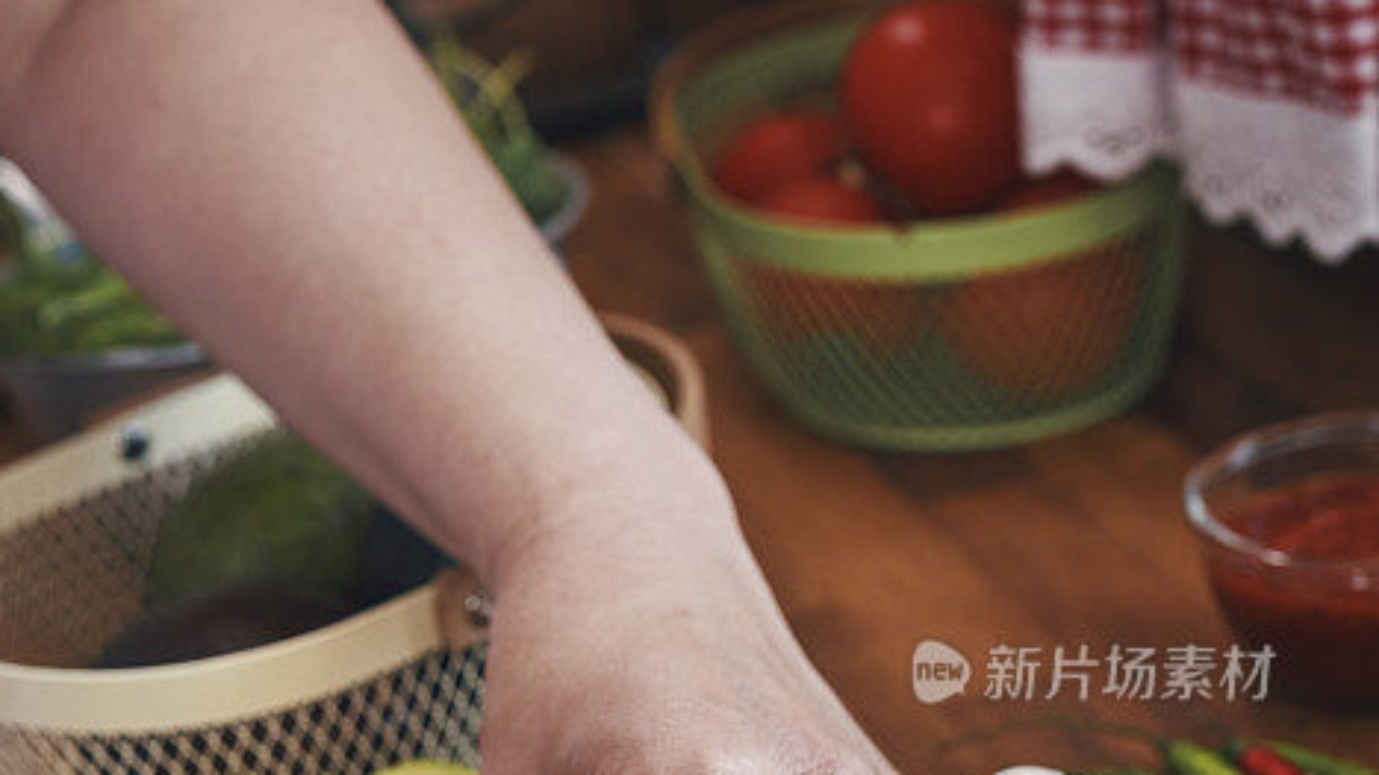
How far would I have to move to get from the green plastic basket at (917, 284) to the white mesh basket at (166, 729) in a straight line? Use a full sentence.
Answer: The green plastic basket at (917, 284) and the white mesh basket at (166, 729) sit about 311 mm from each other.
